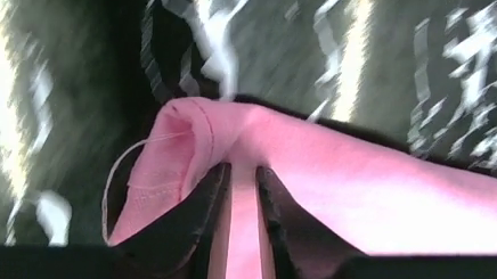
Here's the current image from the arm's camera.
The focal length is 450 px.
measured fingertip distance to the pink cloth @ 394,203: 0.066 m
